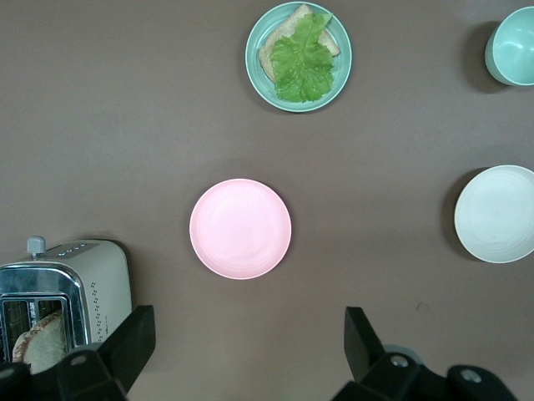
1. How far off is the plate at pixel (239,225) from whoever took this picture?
0.652 m
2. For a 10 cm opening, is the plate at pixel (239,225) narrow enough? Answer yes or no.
no
